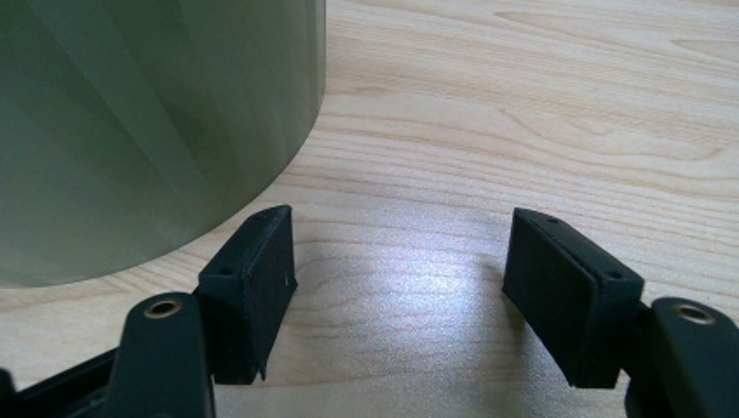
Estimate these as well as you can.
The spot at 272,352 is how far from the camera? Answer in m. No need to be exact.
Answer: 0.10
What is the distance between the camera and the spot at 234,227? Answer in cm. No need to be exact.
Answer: 12
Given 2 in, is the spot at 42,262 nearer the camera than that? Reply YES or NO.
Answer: NO
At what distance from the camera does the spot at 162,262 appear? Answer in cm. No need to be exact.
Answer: 11
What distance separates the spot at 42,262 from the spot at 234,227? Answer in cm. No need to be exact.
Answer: 5
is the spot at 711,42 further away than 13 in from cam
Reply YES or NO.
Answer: NO
